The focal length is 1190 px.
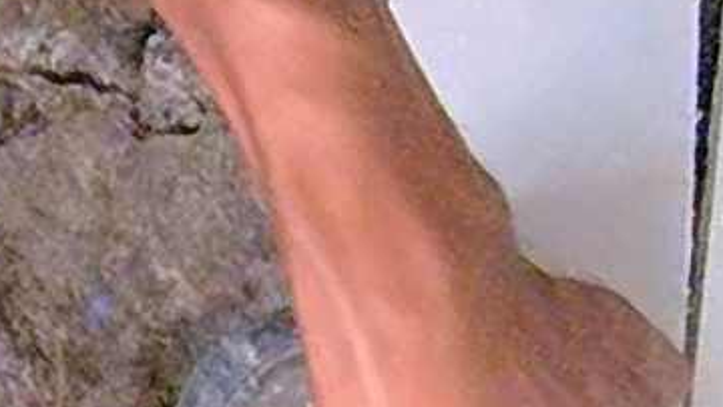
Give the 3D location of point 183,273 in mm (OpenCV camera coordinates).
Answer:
(-60, 24, 401)

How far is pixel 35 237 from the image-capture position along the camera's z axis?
0.406 metres

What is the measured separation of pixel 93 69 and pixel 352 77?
25.0cm

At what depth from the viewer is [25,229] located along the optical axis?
1.335 feet

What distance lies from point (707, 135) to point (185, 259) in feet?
0.573

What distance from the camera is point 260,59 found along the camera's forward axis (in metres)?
0.208

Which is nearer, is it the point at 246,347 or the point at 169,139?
the point at 246,347

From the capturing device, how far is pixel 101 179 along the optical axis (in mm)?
415

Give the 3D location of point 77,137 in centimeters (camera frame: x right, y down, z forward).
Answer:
(-10.1, -2.4, 42.2)

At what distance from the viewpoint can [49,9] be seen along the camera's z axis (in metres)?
0.445

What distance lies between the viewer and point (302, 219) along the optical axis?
8.09 inches

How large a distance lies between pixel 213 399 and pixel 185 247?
0.509ft

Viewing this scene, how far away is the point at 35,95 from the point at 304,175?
251mm

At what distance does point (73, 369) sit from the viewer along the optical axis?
0.382 metres

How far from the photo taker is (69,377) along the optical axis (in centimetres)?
38.0

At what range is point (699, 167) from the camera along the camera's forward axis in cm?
35.3

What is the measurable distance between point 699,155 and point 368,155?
18.2 centimetres

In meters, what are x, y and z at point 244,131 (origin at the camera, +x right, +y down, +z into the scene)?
(-0.021, -0.013, 0.215)

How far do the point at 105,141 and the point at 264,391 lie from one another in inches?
7.58
